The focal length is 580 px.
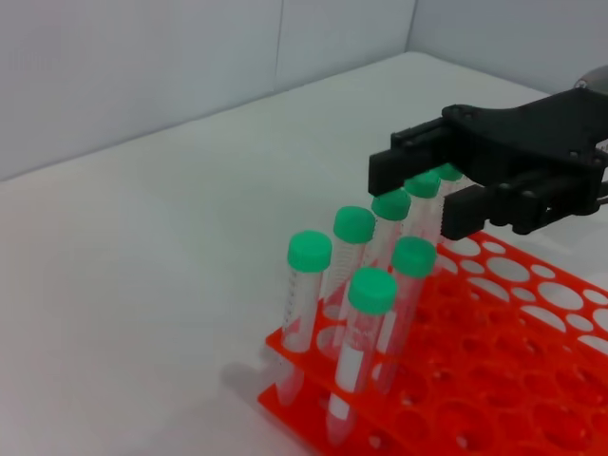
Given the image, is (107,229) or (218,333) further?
(107,229)

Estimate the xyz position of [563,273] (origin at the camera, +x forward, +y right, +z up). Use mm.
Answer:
(403, 183, -29)

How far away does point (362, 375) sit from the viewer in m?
0.28

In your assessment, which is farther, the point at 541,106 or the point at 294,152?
the point at 294,152

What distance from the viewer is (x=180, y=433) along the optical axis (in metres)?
0.32

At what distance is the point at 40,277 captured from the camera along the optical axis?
402 millimetres

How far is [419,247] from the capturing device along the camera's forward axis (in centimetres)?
28.0

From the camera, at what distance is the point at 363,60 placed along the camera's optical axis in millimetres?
917

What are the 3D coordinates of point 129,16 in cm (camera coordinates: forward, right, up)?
(53.0, -15.2, 19.4)

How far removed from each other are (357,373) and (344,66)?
2.223 feet

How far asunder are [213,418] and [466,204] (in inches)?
7.30

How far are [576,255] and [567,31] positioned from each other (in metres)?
0.50

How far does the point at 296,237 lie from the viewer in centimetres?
27.3

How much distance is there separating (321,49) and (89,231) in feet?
1.56

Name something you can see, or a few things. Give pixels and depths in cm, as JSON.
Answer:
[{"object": "green-capped test tubes", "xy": [362, 285], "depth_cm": 25.5}]

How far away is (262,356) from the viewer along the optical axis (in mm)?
372

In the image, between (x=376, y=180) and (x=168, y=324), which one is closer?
(x=376, y=180)

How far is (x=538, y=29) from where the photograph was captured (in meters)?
0.90
